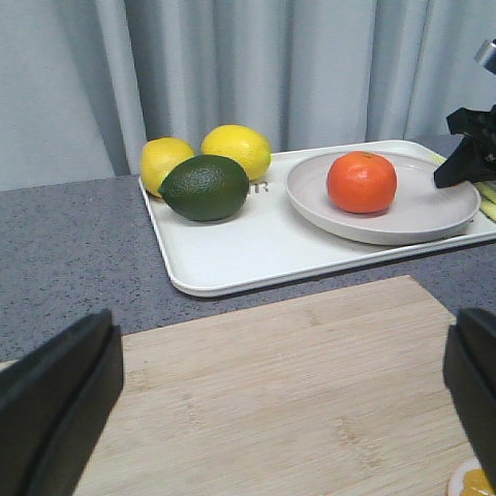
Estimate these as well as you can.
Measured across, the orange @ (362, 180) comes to 7 cm.
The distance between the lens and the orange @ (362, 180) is 48 cm.
